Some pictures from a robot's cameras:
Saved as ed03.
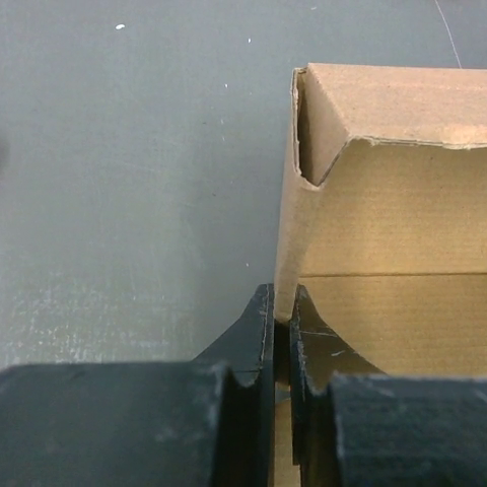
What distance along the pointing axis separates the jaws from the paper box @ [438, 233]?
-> 2.4cm
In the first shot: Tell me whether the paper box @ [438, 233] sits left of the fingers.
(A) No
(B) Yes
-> A
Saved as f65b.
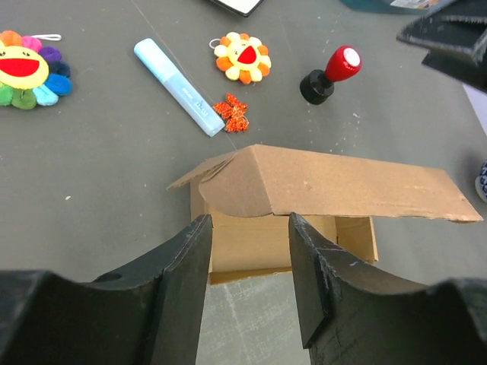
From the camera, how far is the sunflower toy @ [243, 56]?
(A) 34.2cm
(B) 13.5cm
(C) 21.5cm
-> A
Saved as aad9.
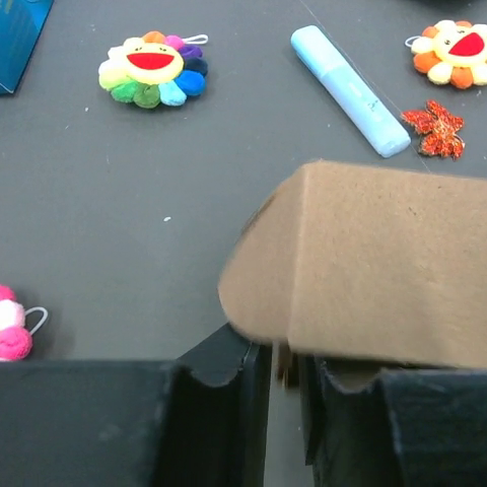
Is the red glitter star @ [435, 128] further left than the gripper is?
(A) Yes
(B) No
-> B
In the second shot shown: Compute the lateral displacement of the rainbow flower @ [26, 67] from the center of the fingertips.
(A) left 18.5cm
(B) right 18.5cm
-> A
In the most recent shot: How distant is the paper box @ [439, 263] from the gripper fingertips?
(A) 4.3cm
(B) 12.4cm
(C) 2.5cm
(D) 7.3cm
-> D
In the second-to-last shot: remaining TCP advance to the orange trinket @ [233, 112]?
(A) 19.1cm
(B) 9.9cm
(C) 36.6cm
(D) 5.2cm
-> A
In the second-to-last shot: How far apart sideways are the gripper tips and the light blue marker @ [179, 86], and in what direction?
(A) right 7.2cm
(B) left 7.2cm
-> B
